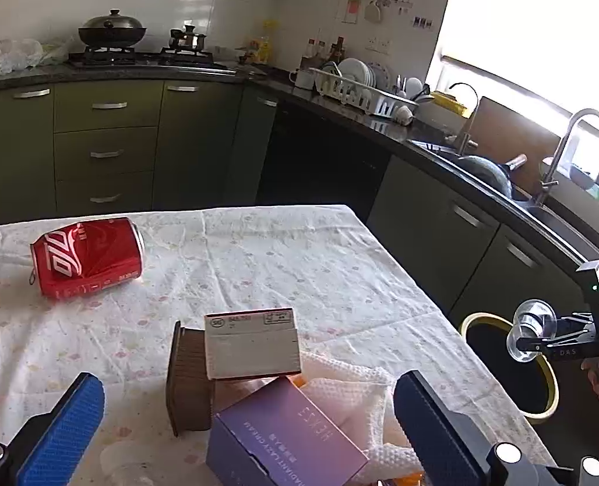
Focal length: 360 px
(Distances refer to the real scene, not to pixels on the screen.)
<question>How far do you reckon the point at (228, 117) is from the point at (123, 21)? Reply in plain English.</question>
<answer>Approximately 2.3 feet.</answer>
<question>Depth estimate for the point at (513, 361), please. Reply in plain English.</question>
<answer>1.9 feet.</answer>
<question>From the camera, how far is the point at (284, 415)? Reply in plain English.</question>
<answer>0.6 feet from the camera.</answer>
<question>Determine whether the point at (228, 117) or the point at (268, 39) is closer to the camera. Reply in plain English.</question>
<answer>the point at (228, 117)</answer>
